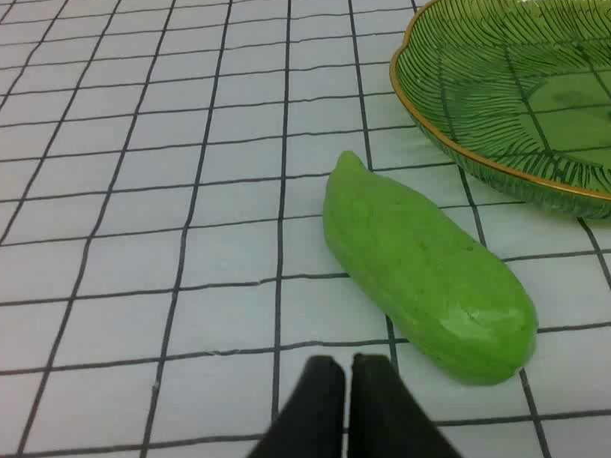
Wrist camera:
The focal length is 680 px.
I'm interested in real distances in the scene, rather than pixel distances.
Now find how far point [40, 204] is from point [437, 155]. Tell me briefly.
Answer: It's about 21.3 centimetres.
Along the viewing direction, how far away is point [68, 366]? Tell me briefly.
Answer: It's roughly 27.8 centimetres from the lens.
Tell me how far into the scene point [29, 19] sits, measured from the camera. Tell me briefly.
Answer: The depth is 55.8 centimetres.
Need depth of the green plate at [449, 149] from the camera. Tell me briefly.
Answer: Roughly 31.2 centimetres.
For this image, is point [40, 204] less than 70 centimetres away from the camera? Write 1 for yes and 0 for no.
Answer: 1
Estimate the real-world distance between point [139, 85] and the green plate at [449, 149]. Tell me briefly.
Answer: Approximately 23.5 centimetres.
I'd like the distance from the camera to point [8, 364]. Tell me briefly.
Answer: Maybe 28.2 centimetres.
